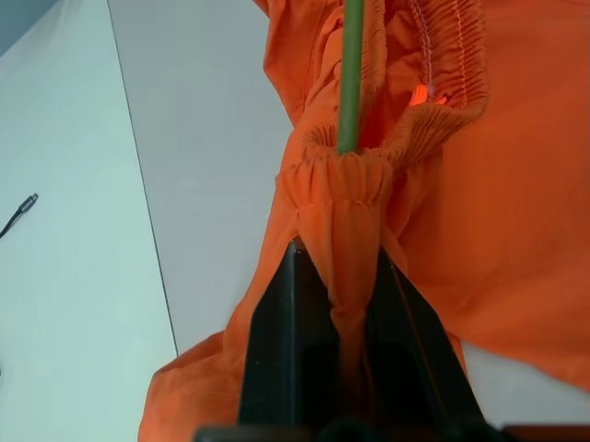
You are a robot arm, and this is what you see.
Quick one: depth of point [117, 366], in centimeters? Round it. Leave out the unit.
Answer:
32
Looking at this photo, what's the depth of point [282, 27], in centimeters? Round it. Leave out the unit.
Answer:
16
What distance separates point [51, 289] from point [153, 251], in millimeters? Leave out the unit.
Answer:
146
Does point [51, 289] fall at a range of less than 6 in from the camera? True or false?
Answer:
False
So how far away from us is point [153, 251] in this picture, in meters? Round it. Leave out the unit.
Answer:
0.34
